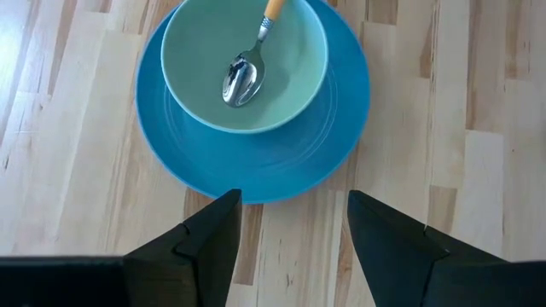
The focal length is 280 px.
(1) Work out how far the gripper fingertips are from the metal spoon seen at (x=241, y=78). [meters] Roughly is fine. Number only.
Solution: 0.20
